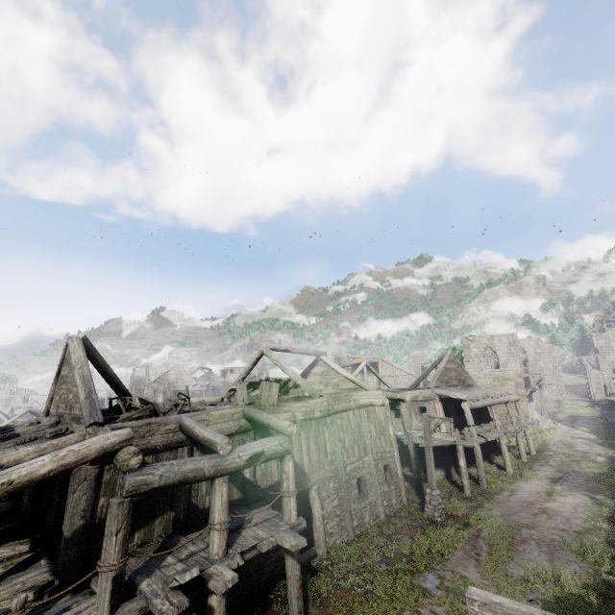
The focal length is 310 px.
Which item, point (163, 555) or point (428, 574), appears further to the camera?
point (428, 574)

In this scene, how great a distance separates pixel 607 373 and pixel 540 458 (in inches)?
1459

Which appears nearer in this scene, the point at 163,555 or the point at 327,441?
the point at 163,555

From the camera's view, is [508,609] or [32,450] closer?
[508,609]

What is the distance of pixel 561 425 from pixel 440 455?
2574cm

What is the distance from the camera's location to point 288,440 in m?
9.39

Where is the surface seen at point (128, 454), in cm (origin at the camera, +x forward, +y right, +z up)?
(645, -376, -307)

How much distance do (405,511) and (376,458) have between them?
9.85 ft

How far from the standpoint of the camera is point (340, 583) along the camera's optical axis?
10.2m

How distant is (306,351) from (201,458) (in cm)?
1315

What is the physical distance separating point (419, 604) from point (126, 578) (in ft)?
26.6

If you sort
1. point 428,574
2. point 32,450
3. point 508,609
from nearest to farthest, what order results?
point 508,609, point 32,450, point 428,574

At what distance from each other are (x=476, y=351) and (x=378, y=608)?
36437 mm

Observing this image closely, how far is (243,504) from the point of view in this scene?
10.2 metres

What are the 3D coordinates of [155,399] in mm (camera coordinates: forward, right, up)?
(12188, -6037, -3637)

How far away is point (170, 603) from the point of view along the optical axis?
5707 mm

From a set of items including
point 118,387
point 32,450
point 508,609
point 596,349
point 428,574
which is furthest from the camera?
point 596,349

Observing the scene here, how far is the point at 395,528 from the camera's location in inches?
548

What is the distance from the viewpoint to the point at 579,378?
223 feet

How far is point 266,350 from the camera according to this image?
18078 millimetres

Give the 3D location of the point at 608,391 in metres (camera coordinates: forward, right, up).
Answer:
(48.28, 47.30, -13.20)

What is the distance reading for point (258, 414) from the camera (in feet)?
34.2

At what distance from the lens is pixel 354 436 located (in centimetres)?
1503
